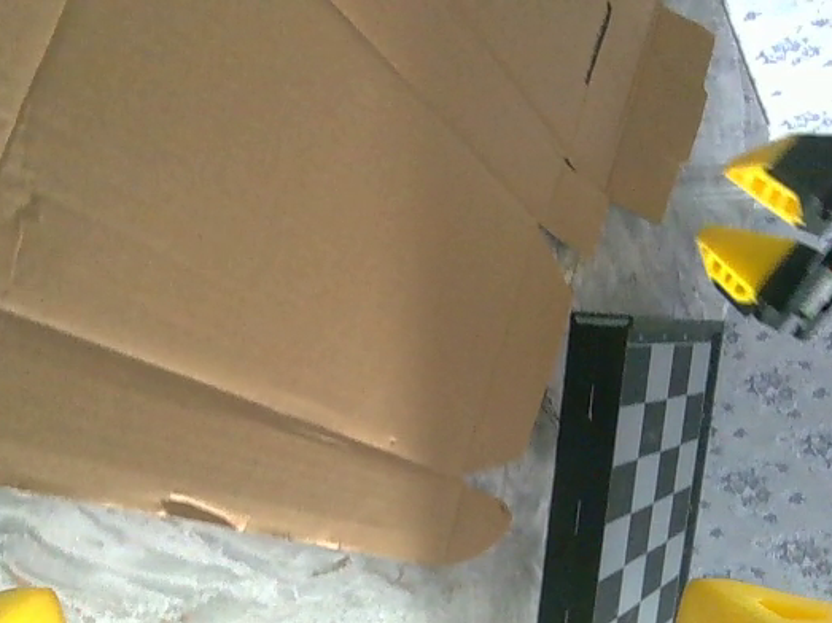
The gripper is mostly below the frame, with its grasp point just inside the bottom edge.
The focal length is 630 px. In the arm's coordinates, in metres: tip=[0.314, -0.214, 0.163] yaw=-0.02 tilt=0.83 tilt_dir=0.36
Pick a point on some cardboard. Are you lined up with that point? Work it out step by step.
Cardboard: pixel (255, 294)
Going straight down, the gripper lands at: (33, 440)
Gap right in the image ≈ 0.085 m
Gap up in the image ≈ 0.044 m
Image right, in the arm's axes = (cos(yaw), sin(yaw)) = (cos(-0.02), sin(-0.02)) = (1.000, -0.020)
Image up, in the arm's axes = (-sin(yaw), cos(yaw)) = (0.020, 1.000)
Move = gap right · image right + gap up · image up = 0.085 · (1.000, -0.020) + 0.044 · (0.020, 1.000) = (0.086, 0.042) m
Target = tip + move = (0.314, -0.214) + (0.086, 0.042) = (0.400, -0.172) m
Distance to move = √(0.086² + 0.042²) = 0.096 m
Lined up (within 0.02 m)? 0.096 ≥ 0.02, so no
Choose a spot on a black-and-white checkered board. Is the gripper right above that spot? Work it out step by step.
Black-and-white checkered board: pixel (640, 377)
Going straight down, the gripper lands at: (33, 440)
Gap right in the image ≈ 0.362 m
Gap up in the image ≈ -0.017 m, ignoring height (the point only appears above the landing spot because of the viewpoint)
Image right, in the arm's axes = (cos(yaw), sin(yaw)) = (cos(-0.02), sin(-0.02)) = (1.000, -0.020)
Image up, in the arm's axes = (-sin(yaw), cos(yaw)) = (0.020, 1.000)
Move = gap right · image right + gap up · image up = 0.362 · (1.000, -0.020) + (-0.017) · (0.020, 1.000) = (0.362, -0.024) m
Target = tip + move = (0.314, -0.214) + (0.362, -0.024) = (0.676, -0.238) m
Distance to move = √(0.362² + (-0.024)²) = 0.363 m
Lined up (within 0.02 m)? 0.363 ≥ 0.02, so no
